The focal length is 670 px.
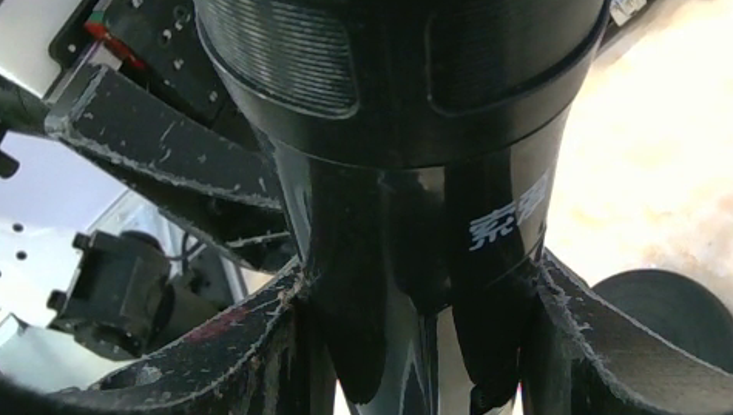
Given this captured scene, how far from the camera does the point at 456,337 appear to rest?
0.333 ft

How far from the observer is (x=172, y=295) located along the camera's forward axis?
59.2 cm

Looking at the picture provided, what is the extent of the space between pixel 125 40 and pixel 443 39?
6.22 inches

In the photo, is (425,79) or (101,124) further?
(101,124)

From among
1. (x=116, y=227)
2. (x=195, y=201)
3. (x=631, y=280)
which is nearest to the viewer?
(x=195, y=201)

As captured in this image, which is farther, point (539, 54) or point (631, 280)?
point (631, 280)

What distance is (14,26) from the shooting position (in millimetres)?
188

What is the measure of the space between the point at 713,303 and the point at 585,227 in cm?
10.4

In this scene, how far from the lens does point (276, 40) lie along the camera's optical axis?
6.4 centimetres

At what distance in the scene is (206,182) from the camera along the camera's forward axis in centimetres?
19.6

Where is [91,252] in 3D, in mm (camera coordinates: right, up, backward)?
(-203, -32, -531)

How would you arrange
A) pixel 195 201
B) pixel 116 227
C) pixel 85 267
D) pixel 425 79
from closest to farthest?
1. pixel 425 79
2. pixel 195 201
3. pixel 85 267
4. pixel 116 227

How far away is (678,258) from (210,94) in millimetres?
302

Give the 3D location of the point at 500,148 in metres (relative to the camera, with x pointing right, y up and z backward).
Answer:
(0.015, 0.007, -0.074)

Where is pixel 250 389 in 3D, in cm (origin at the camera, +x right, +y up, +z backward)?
(-1.2, -2.0, -7.7)

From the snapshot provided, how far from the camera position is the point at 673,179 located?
0.415 m

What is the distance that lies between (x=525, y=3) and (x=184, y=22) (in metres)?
0.170

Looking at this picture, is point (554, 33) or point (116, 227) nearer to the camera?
point (554, 33)

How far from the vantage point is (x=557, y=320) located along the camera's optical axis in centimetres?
9.5

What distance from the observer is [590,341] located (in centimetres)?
8.5

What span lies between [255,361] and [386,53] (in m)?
0.042

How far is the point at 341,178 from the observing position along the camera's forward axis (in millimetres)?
78

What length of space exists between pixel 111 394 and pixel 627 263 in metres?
0.393
